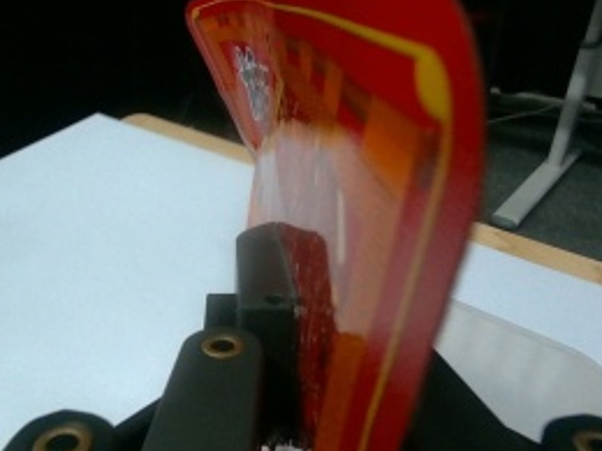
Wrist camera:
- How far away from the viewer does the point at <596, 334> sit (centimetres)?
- approximately 36.4 centimeters
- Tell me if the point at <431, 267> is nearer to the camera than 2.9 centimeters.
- no
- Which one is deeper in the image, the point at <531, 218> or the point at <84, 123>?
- the point at <531, 218>
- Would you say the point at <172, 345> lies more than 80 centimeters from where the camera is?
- no
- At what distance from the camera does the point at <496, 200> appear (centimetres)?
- approximately 161.4 centimeters
